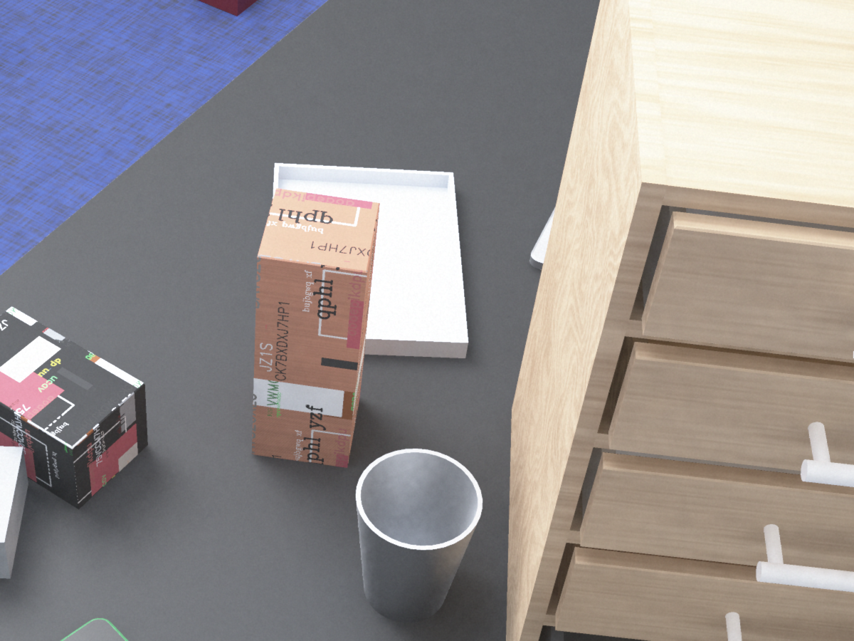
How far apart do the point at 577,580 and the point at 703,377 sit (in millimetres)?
181

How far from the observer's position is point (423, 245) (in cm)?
126.1

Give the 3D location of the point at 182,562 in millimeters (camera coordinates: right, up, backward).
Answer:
(-170, -168, -1005)

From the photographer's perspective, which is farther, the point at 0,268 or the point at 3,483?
the point at 0,268

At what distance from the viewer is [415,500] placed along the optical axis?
993mm

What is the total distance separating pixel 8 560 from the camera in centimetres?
97.2

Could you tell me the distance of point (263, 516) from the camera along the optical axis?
3.412ft

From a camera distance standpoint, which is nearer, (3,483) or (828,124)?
(828,124)

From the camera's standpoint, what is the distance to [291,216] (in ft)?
3.181

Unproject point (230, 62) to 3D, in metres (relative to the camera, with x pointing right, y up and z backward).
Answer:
(-0.371, 0.489, -2.741)

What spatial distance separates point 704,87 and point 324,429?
0.445 m

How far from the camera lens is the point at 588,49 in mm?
1509

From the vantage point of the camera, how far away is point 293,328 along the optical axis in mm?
982

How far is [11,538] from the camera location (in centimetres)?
98.0

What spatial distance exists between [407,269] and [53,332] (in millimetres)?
318

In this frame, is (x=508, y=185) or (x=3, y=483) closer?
(x=3, y=483)

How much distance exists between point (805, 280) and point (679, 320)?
62 mm
